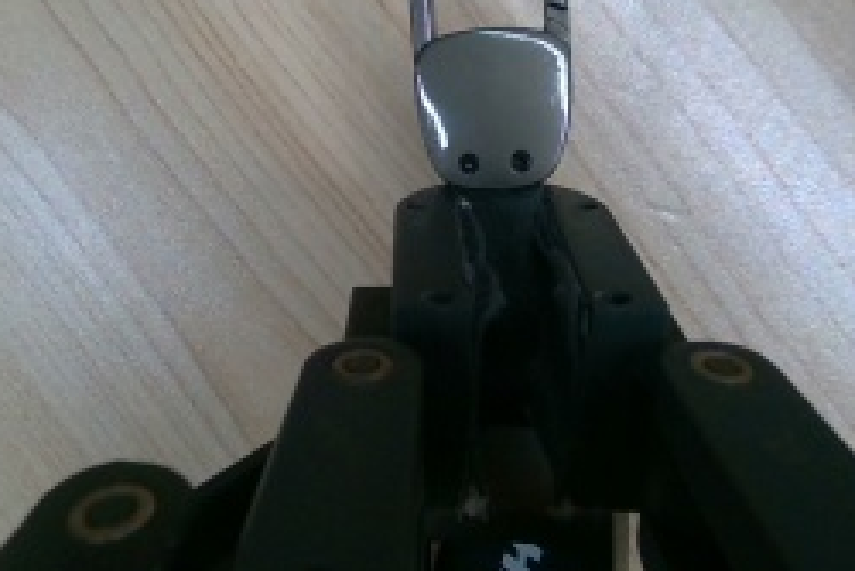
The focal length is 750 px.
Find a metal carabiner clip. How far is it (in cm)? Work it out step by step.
Pixel: (490, 73)
Endpoints: (411, 30), (564, 21)
Size in pixels = √((564 − 411)² + (30 − 21)²) = 153 px
Actual size ≈ 1.7 cm
Distance from the camera = focal length × actual size ÷ size in pixels = 750 × 1.7 ÷ 153 = 8.3 cm
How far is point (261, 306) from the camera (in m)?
0.137
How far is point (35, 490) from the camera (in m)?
0.141
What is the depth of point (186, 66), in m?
0.136
